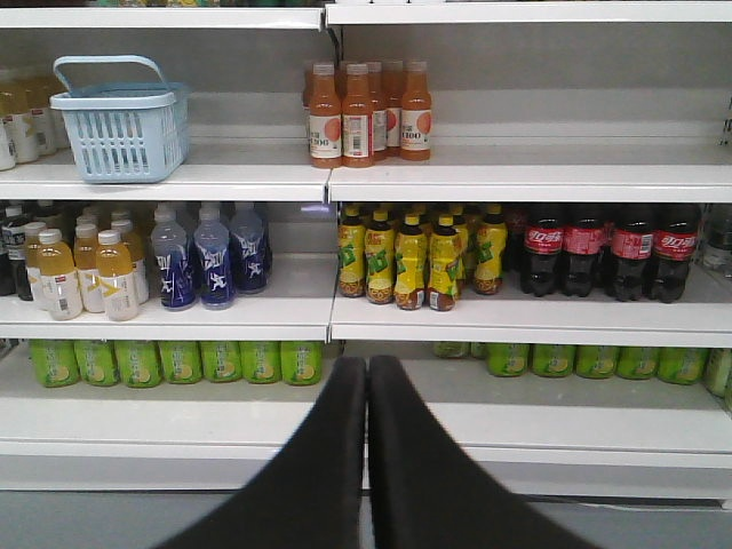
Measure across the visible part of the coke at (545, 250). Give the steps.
Real size ≈ 7.4 cm
Edge pixels: (524, 247), (559, 252)
Size in pixels = sqrt((559 - 524)^2 + (252 - 247)^2) = 35 px
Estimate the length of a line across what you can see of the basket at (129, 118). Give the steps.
Real size ≈ 23.3 cm
Edge pixels: (64, 118), (187, 118)
Size in pixels = 187 - 64 = 123 px
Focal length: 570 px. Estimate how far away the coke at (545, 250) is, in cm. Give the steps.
Distance = focal length * real size / size in pixels = 570 * 7.4 / 35 = 120.5 cm
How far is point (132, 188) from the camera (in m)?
1.041
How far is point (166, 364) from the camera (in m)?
1.375
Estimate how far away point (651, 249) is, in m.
1.193
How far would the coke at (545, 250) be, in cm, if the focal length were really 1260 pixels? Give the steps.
Distance = focal length * real size / size in pixels = 1260 * 7.4 / 35 = 266.4 cm
